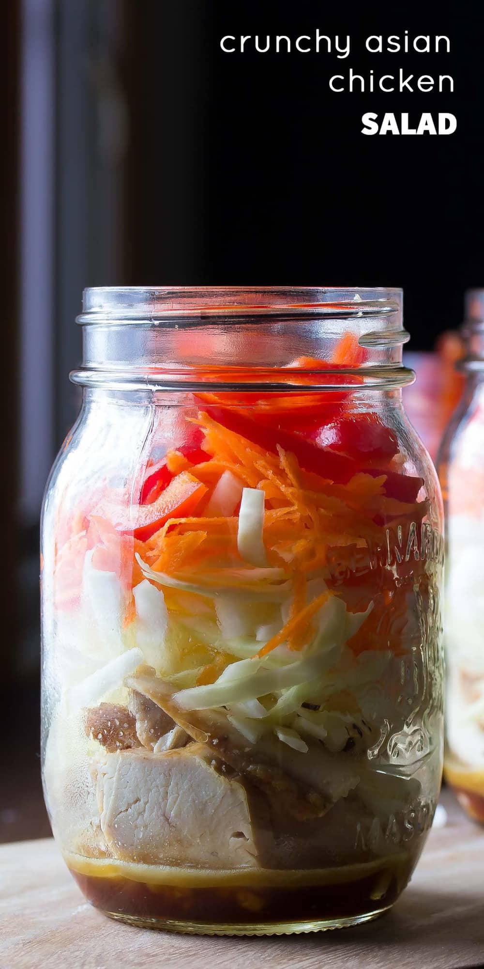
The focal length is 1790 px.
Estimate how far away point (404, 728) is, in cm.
36.6
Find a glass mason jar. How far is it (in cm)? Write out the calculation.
Pixel: (241, 612)
Edge pixels: (241, 932), (246, 288)
Span in the image = √((246 - 241)² + (932 - 288)²) = 644 px
Physical span ≈ 12.8 cm
Distance = focal length × physical span / span in the image = 1790 × 12.8 / 644 = 35.6 cm
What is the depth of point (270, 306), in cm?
36.1
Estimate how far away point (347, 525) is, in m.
0.355
